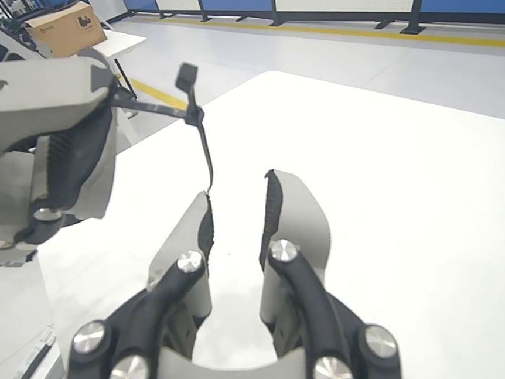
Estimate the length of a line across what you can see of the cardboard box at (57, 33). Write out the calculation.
Real size: about 32.0 cm
Edge pixels: (36, 42), (97, 19)
Size in pixels = sqrt((97 - 36)^2 + (42 - 19)^2) = 65 px
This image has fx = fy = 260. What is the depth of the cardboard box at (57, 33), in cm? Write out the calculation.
Distance = focal length * real size / size in pixels = 260 * 32.0 / 65 = 128.0 cm
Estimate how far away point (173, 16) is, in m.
3.816
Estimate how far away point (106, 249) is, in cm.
34.7
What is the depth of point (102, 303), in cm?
29.8
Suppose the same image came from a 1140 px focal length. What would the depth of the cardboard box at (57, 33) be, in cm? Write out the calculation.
Distance = focal length * real size / size in pixels = 1140 * 32.0 / 65 = 561.2 cm
